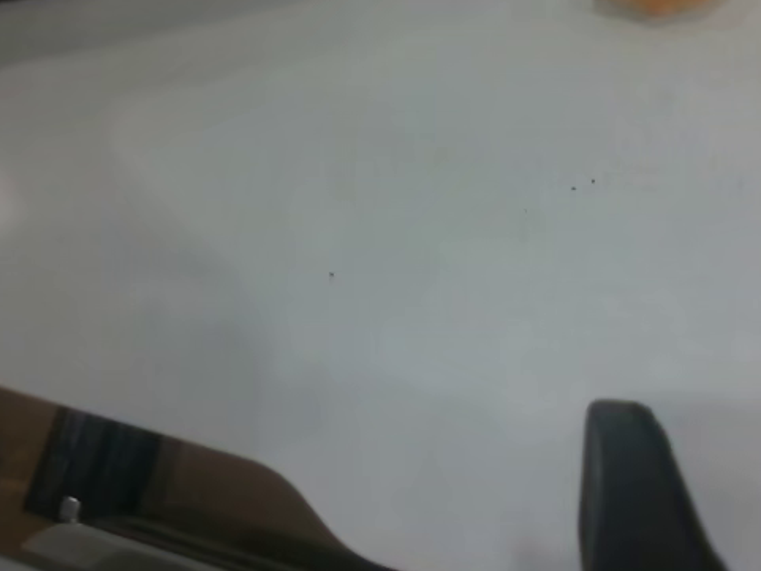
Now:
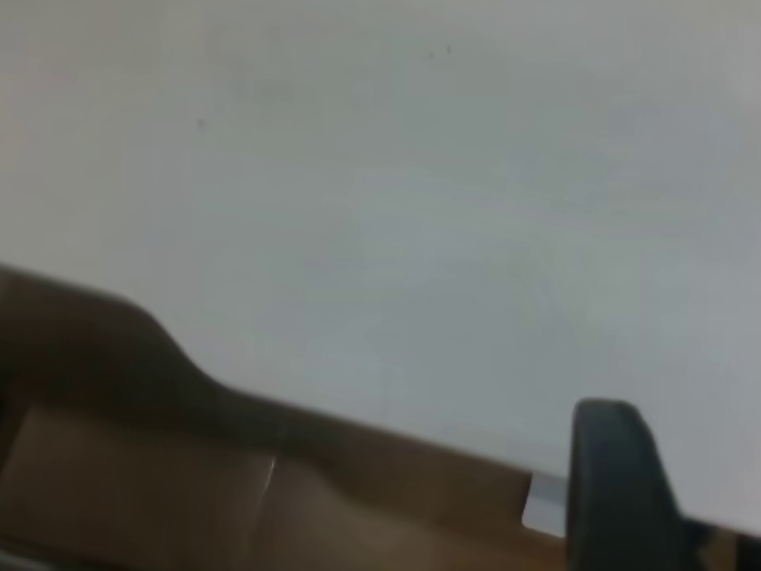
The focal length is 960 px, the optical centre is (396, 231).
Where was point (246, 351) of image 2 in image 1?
[382, 523]
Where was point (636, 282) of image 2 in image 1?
out of view
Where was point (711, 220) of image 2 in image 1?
out of view
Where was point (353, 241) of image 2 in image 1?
[490, 401]
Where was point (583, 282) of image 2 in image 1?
[750, 450]
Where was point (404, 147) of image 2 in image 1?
[541, 294]
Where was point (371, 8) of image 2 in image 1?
[500, 133]
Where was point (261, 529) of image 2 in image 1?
hidden
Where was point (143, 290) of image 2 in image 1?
[276, 455]
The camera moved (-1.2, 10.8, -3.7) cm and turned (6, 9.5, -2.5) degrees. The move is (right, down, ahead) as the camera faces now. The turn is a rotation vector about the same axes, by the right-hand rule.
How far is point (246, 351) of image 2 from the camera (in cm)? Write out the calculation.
In image 1: (382, 523)
Lens distortion: small
Corrected for the turn = (382, 523) rotated by (-6, -9.5, 2.5) degrees = (201, 639)
Parallax in y = 639 - 351 = 288 px
Pixels from centre = 639 - 231 = 408 px
Depth = (focal length · move down - pixels from centre · move ahead) / parallax = (960 · 10.8 - 408 · (-3.7)) / 288 = (10368 - (-1509.6)) / 288 = 11877.6 / 288 = 41.2 cm
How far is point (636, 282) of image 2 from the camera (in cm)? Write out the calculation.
In image 1: out of view, so can't triangulate
Estimated depth ≈ 42.1 cm
